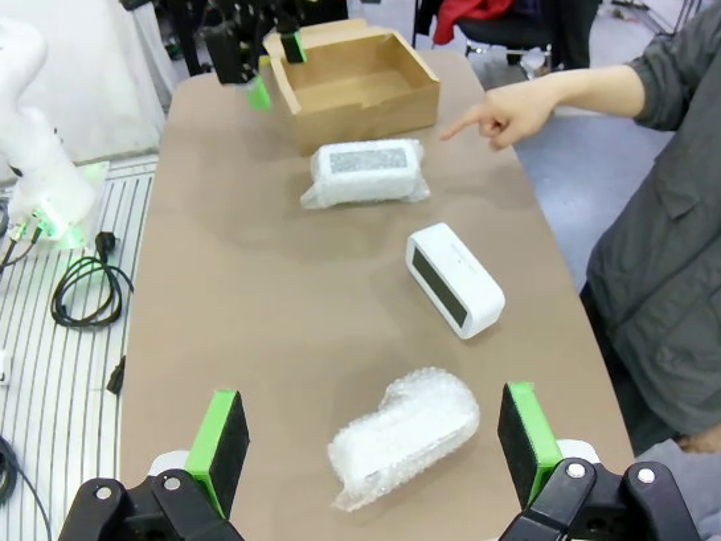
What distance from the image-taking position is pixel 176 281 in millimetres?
629

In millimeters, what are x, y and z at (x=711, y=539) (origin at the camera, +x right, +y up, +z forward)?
(1024, -795, 978)

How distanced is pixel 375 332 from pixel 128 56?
68.11 inches

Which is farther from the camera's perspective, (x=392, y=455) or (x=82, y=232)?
(x=82, y=232)

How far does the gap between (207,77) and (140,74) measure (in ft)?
3.92

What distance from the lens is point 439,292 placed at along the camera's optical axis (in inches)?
22.30

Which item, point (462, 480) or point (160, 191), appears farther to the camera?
point (160, 191)

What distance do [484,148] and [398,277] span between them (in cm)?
29.2

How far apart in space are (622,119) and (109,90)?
2.53m

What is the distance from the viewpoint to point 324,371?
55.3cm

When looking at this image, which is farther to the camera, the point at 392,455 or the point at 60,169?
the point at 60,169

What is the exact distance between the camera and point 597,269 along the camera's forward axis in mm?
718

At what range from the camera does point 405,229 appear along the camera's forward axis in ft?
2.19

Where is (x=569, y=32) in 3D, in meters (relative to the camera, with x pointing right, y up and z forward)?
(1.072, 1.221, 2.105)

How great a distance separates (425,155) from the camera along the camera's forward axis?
75.2cm

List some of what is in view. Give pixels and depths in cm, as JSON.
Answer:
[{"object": "bare white clock", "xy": [455, 278], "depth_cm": 53.7}, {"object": "open brown cardboard box", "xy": [352, 82], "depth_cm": 86.8}, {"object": "bubble-wrapped clock", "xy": [367, 172], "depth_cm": 65.6}]

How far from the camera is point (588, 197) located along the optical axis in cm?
193.9

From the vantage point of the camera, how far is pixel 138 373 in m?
0.55
